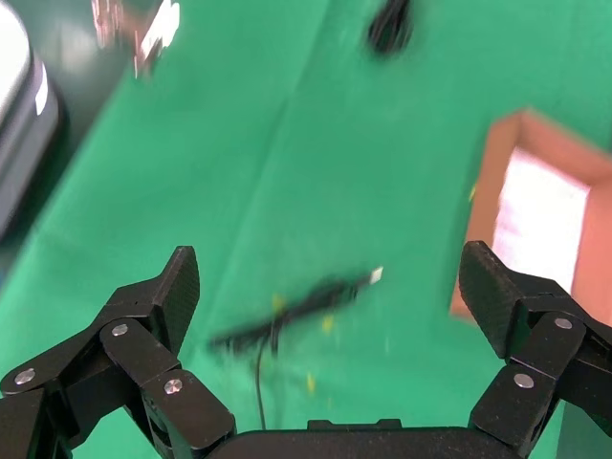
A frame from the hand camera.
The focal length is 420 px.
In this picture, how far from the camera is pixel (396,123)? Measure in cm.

47.8 cm.

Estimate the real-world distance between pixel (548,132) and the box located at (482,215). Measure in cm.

14.5 cm.

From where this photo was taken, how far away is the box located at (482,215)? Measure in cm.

48.3 cm.

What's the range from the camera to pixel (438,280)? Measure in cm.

47.1 cm.

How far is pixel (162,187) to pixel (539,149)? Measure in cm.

45.1 cm.

